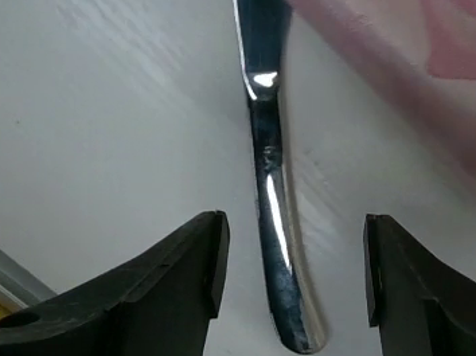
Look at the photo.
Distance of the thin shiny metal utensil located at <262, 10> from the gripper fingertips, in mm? The gap from the gripper tips to the thin shiny metal utensil located at <262, 10> is around 65 mm.
